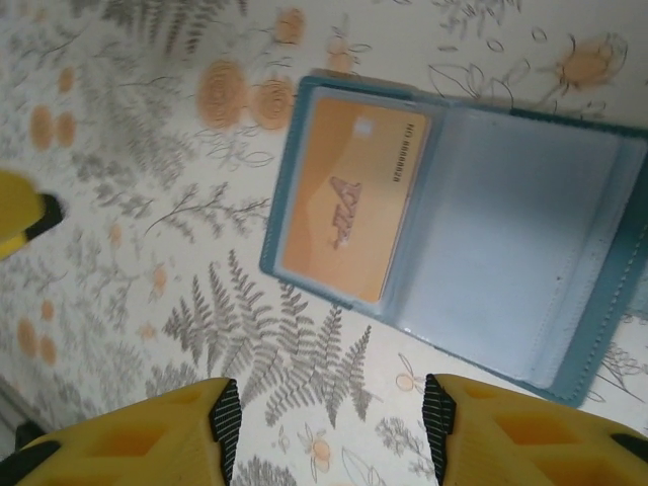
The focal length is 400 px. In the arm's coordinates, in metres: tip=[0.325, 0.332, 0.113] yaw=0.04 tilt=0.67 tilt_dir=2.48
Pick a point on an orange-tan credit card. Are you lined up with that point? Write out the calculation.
Orange-tan credit card: at (362, 147)
Where the gripper would land, going straight down: (435, 320)
Gap right in the picture ≈ -0.031 m
Gap up in the picture ≈ 0.076 m
Picture right, in the arm's axes = (cos(yaw), sin(yaw)) = (cos(0.04), sin(0.04)) = (0.999, 0.040)
Picture up, in the arm's axes = (-sin(yaw), cos(yaw)) = (-0.040, 0.999)
Move = gap right × picture right + gap up × picture up = -0.031 × (0.999, 0.040) + 0.076 × (-0.040, 0.999) = (-0.034, 0.075) m
Target = tip + move = (0.325, 0.332) + (-0.034, 0.075) = (0.291, 0.407) m
Length of the move = √((-0.034)² + 0.075²) = 0.082 m
Lined up (within 0.02 m)? 0.082 ≥ 0.02, so no
